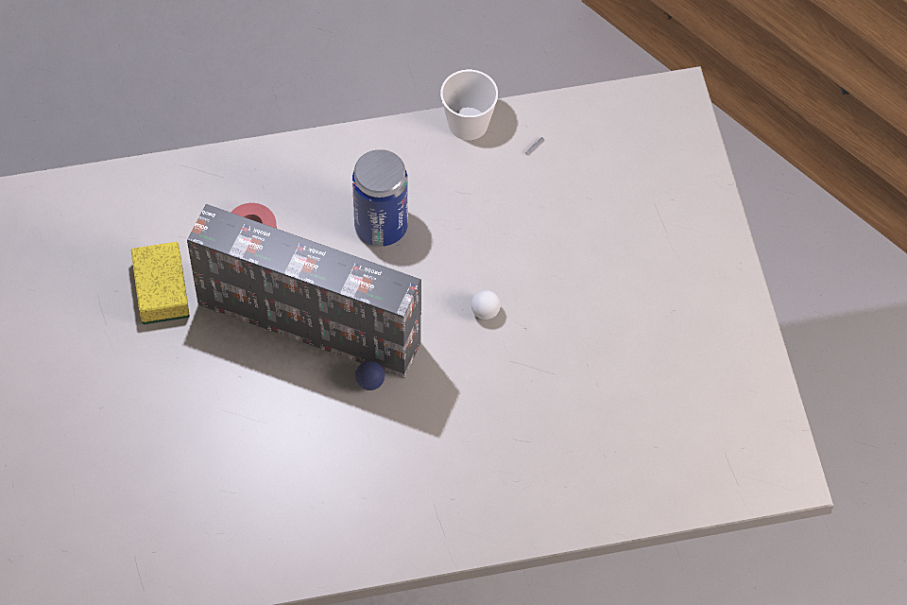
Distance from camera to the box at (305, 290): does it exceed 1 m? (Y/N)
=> Y
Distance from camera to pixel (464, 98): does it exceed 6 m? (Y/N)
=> N
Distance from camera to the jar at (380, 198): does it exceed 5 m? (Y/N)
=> N
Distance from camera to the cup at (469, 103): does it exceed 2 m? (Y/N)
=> Y
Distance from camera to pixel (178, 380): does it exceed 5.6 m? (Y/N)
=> N
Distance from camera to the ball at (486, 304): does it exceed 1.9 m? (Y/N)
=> Y
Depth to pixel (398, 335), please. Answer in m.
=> about 2.97 m
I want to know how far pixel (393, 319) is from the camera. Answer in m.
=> about 2.93 m
